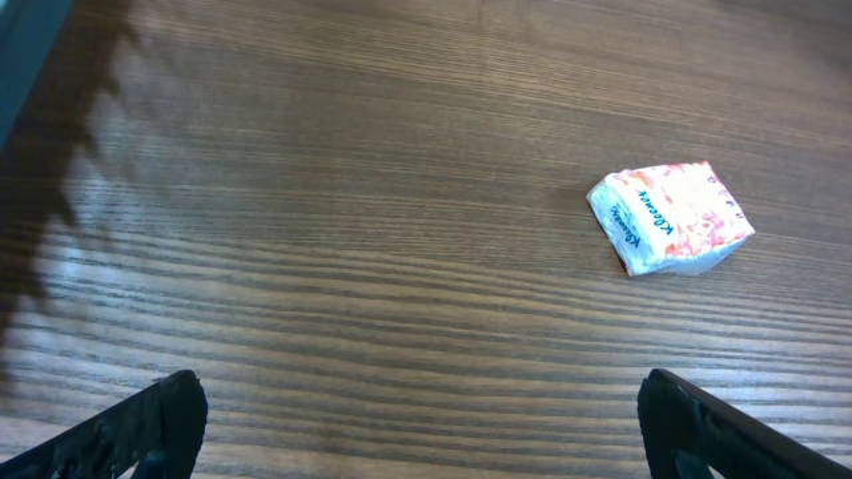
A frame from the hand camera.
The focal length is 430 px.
How far away from the fingertips is the wipes packet in millimeters? Tell me briefly.

190 millimetres, roughly.

